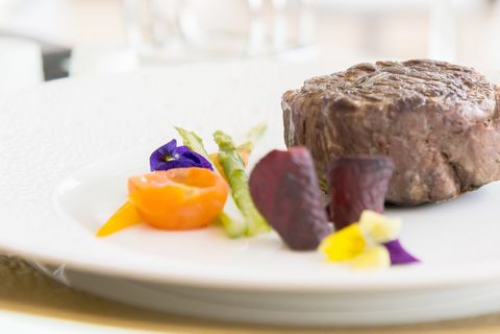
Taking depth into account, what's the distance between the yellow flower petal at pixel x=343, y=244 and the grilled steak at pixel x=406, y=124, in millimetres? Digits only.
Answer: 74
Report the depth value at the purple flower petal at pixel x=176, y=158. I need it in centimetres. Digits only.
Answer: 56.3
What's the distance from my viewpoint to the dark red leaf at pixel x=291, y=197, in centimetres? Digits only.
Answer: 47.8
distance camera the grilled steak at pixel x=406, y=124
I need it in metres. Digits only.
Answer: 0.530
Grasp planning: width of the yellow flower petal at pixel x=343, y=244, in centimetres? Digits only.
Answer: 1.3
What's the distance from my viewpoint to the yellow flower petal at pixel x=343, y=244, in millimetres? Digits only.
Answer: 470
